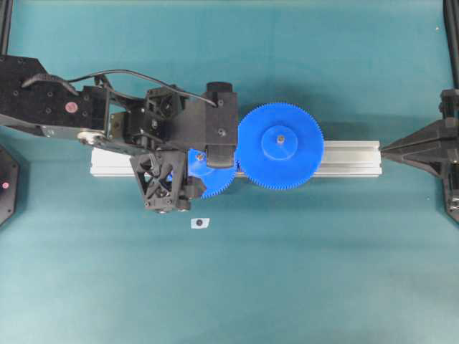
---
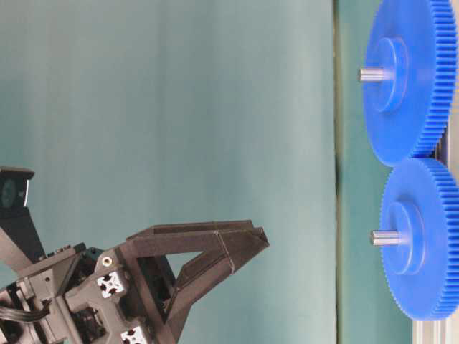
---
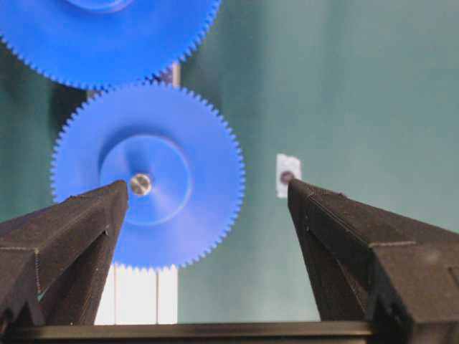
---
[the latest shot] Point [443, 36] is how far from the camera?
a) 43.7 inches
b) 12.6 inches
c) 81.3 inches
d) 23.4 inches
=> b
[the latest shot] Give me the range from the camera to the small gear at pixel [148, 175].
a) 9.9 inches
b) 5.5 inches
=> a
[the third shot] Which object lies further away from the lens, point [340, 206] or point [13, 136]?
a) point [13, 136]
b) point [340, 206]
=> a
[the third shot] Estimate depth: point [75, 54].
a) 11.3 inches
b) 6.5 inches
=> a
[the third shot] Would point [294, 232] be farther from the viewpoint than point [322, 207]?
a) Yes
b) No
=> a
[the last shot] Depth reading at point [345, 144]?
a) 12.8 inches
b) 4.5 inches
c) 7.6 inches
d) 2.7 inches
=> a
